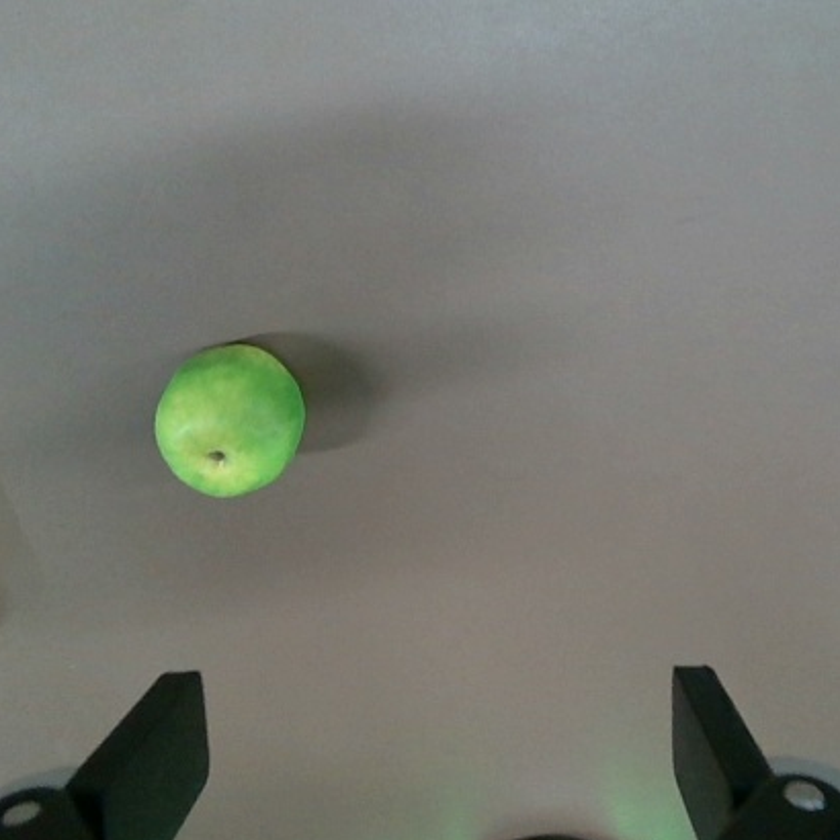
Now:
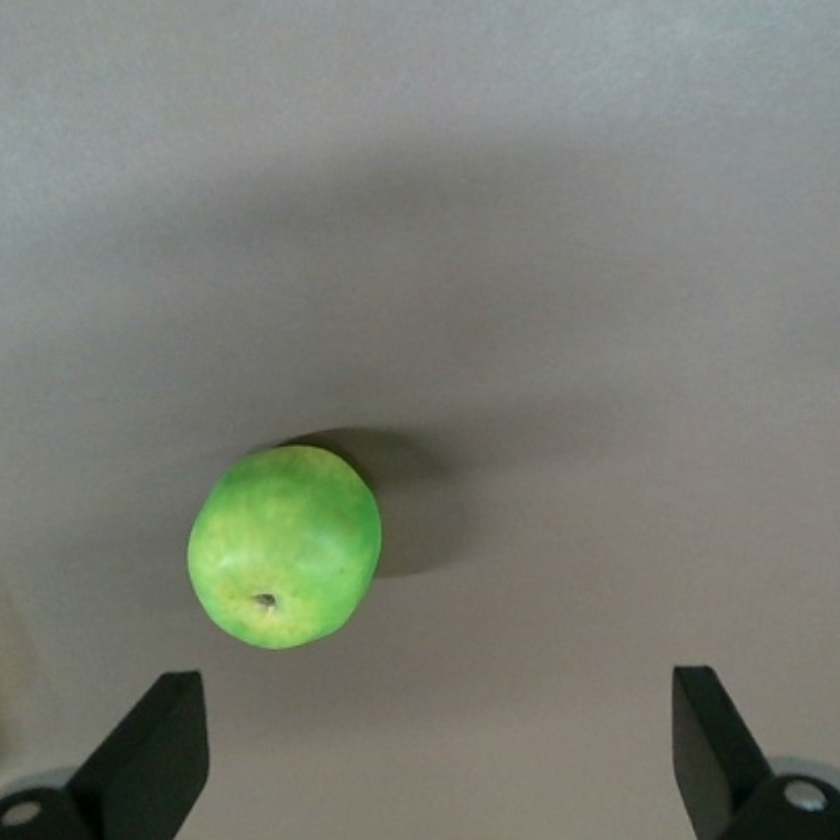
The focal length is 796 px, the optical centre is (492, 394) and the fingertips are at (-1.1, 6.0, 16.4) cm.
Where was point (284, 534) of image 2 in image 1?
[230, 404]
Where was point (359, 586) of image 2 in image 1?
[290, 445]
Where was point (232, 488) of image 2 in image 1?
[189, 373]
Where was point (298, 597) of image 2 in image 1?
[241, 452]
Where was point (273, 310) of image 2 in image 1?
[219, 240]
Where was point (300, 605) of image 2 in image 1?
[243, 458]
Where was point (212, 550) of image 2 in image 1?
[175, 418]
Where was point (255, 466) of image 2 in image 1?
[205, 358]
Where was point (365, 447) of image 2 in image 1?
[294, 347]
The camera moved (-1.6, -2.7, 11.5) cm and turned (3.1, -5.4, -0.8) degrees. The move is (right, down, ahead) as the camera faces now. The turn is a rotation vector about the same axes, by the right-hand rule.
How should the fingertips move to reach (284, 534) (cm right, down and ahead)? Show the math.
Match in image 1: (230, 404)
Lens distortion: small
Corrected for the turn = (230, 404) rotated by (-3.1, 5.4, 0.8) degrees = (310, 443)
Disparity in y = 443 − 534 = -91 px
Pixels from centre = 443 − 394 = 49 px
Depth = (focal length × move down − pixels from centre × move ahead) / disparity = (796 × (-2.7) − 49 × 11.5) / (-91) = (-2149.2 − 563.5) / (-91) = -2712.7 / (-91) = 29.8 cm
Right of the camera = (x − centre x) × depth / focal length = (284 − 492) × 29.8 / 796 = -7.8 cm
Down from the camera = (y − centre y) × depth / focal length = (534 − 394) × 29.8 / 796 = 5.2 cm
From the fingertips = (right, down, depth) − fingertips = (-7.8, 5.2, 29.8) − (-1.1, 6.0, 16.4) = (-6.7, -0.8, 13.4) cm
Is that point where the fingertips would close? no
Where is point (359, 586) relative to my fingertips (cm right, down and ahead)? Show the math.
Match in image 1: (290, 445)
Lens distortion: small
Corrected for the turn = (290, 445) rotated by (-3.1, 5.4, 0.8) degrees = (366, 485)
Disparity in y = 485 − 586 = -101 px
Pixels from centre = 485 − 394 = 91 px
Depth = (focal length × move down − pixels from centre × move ahead) / disparity = (796 × (-2.7) − 91 × 11.5) / (-101) = (-2149.2 − 1046.5) / (-101) = -3195.7 / (-101) = 31.6 cm
Right of the camera = (x − centre x) × depth / focal length = (359 − 492) × 31.6 / 796 = -5.3 cm
Down from the camera = (y − centre y) × depth / focal length = (586 − 394) × 31.6 / 796 = 7.6 cm
From the fingertips = (right, down, depth) − fingertips = (-5.3, 7.6, 31.6) − (-1.1, 6.0, 16.4) = (-4.2, 1.6, 15.2) cm
Is that point where the fingertips would close? no
